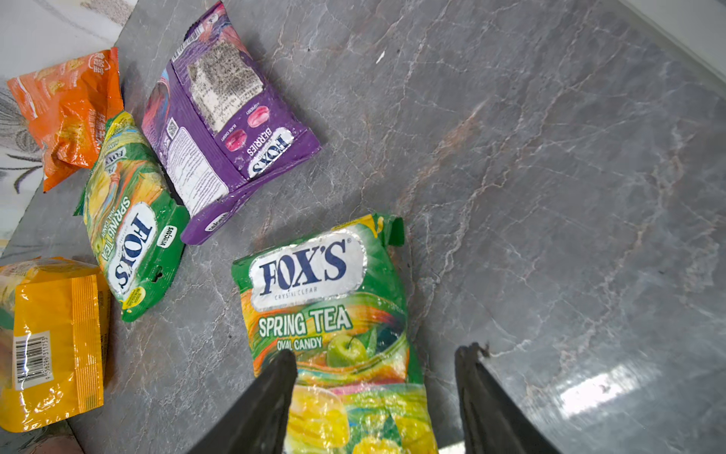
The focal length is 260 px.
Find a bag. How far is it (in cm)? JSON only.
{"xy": [228, 137], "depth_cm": 18.6}
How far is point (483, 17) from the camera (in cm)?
14.4
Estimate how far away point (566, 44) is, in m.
0.127
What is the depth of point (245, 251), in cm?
21.5
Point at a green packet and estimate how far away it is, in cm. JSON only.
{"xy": [134, 220], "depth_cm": 22.8}
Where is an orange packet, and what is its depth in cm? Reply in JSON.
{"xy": [66, 97], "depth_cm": 28.2}
